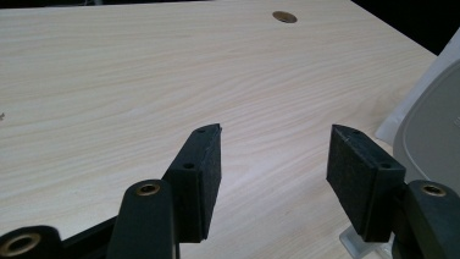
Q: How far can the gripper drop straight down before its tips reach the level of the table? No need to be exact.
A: The tips are 130 millimeters up.
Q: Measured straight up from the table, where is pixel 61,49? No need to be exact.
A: Its height is 0 millimeters.
